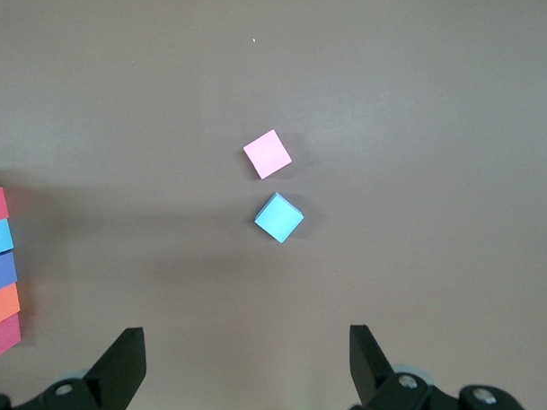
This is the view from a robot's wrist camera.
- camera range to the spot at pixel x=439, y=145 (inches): 24.7
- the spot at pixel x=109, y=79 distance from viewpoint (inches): 24.4
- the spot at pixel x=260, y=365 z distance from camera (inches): 27.2
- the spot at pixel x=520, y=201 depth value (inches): 25.2
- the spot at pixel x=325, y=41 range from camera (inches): 23.9
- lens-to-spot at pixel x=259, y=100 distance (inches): 24.5
